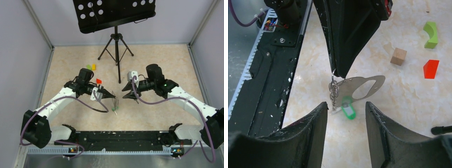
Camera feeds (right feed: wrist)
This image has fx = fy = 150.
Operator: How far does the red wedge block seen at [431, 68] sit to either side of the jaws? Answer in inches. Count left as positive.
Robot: -8.1
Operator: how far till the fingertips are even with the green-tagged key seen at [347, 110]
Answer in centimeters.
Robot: 9.8
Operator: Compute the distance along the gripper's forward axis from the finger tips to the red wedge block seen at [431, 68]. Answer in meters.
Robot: 0.193
